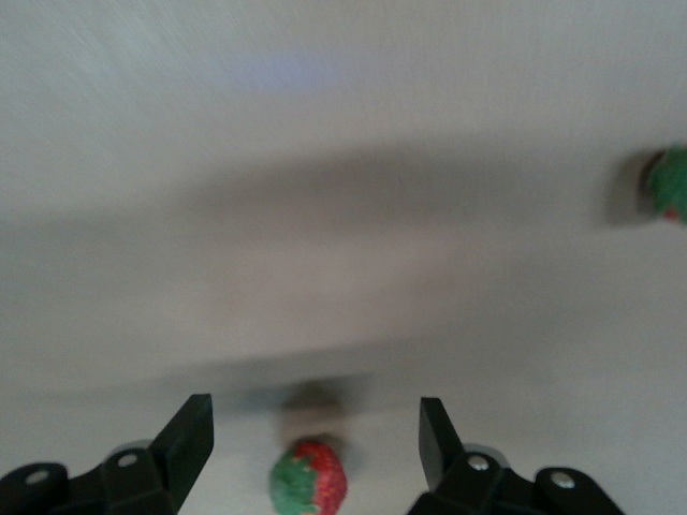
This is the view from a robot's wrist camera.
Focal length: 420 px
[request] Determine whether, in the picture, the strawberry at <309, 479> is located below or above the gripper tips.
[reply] below
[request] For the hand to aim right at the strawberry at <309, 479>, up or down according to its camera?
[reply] down
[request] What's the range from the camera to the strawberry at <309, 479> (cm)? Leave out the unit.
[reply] 16.7
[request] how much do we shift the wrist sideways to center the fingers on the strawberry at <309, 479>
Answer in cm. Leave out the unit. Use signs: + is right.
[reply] -0.4
